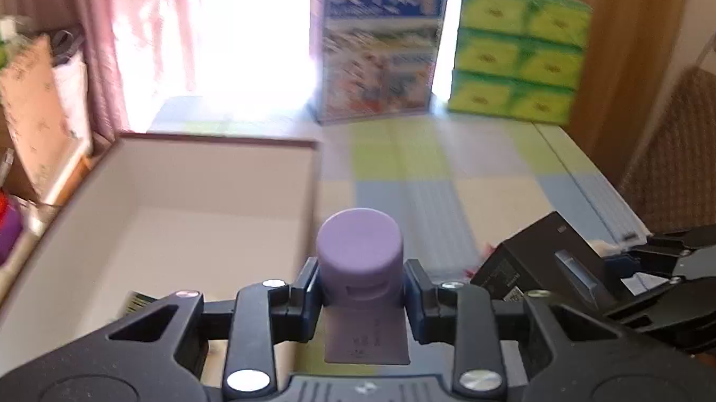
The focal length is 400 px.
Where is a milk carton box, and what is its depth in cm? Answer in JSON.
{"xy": [379, 40], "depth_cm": 61.9}
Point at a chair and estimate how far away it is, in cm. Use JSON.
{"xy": [704, 151], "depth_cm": 70.9}
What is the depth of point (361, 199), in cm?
53.3
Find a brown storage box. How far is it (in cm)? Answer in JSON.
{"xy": [214, 204], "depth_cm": 46.4}
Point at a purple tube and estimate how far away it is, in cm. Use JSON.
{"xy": [361, 258], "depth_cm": 11.7}
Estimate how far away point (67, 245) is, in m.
0.303
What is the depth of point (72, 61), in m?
1.115
